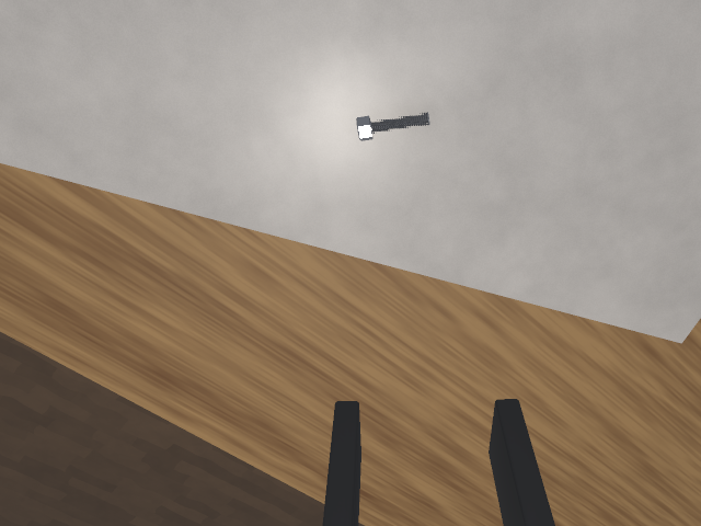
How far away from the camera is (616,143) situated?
332mm

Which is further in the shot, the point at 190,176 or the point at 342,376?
the point at 342,376

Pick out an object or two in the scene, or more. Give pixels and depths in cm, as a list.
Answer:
- bolt [388, 125]: 32.3 cm

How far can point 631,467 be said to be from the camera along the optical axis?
483 millimetres

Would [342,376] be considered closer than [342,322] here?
No

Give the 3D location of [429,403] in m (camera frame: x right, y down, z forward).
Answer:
(0.065, 0.116, 0.448)

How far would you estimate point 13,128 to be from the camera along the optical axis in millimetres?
341

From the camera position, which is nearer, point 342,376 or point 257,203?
point 257,203

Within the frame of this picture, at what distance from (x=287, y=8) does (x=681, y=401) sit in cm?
42.6

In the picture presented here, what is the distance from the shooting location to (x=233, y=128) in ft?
1.104

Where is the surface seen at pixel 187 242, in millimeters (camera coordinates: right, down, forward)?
(-108, -13, 378)

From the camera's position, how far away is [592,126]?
12.90 inches

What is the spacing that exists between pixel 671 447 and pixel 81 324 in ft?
1.632

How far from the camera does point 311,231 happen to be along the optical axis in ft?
1.214

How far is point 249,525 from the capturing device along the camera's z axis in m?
1.657

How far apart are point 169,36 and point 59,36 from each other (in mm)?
59

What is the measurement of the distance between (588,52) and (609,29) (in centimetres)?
1.6

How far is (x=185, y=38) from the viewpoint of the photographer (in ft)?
1.023
